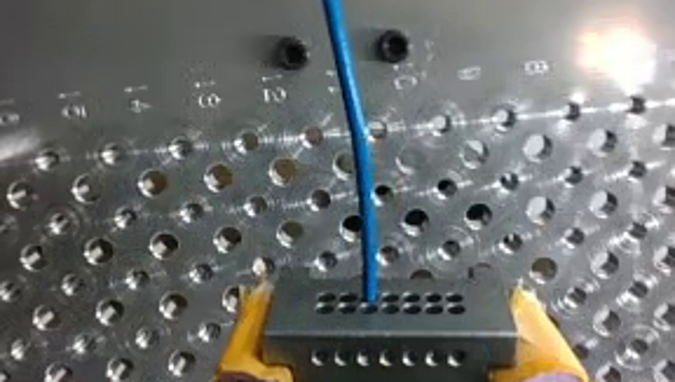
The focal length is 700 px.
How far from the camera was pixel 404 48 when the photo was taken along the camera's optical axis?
21.1cm

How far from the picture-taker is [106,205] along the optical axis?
0.224m

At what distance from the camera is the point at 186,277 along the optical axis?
228mm

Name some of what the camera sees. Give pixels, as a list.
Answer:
- blue cable (352, 101)
- grey connector (387, 322)

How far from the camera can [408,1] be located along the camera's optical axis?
21.0cm

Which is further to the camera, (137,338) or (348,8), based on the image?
(137,338)

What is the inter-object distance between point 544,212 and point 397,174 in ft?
0.163

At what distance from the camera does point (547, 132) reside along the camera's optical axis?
21.7 centimetres

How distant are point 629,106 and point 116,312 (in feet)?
0.576

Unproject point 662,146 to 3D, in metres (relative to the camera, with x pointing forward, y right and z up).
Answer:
(0.217, 0.102, 0.014)

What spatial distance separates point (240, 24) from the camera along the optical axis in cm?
21.3

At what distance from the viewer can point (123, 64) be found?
216 mm

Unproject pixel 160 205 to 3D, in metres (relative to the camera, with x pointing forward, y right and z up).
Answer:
(0.224, -0.055, -0.004)

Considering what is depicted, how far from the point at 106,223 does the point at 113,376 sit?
52 millimetres

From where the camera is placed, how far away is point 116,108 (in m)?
0.218
